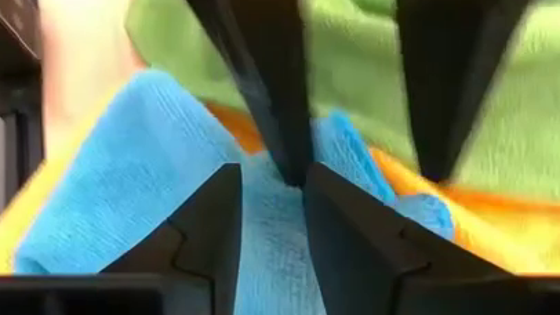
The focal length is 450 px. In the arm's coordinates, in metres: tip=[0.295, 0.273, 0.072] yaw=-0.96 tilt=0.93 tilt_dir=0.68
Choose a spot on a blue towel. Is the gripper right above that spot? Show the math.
Blue towel: at (159, 144)
Spot straight below the gripper: (279, 239)
Offset right in the image: about -0.046 m
Offset up in the image: about 0.039 m
Image right, in the arm's axes = (cos(yaw), sin(yaw)) = (cos(-0.96), sin(-0.96)) = (0.574, -0.819)
Image up, in the arm's axes = (-sin(yaw), cos(yaw)) = (0.819, 0.574)
Move = offset right * image right + offset up * image up = -0.046 * (0.574, -0.819) + 0.039 * (0.819, 0.574) = (0.006, 0.060) m
Goal = tip + move = (0.295, 0.273) + (0.006, 0.060) = (0.301, 0.333) m
Length of the move = sqrt(0.006^2 + 0.060^2) = 0.060 m
Lined up (within 0.02 m)? 0.060 >= 0.02, so no
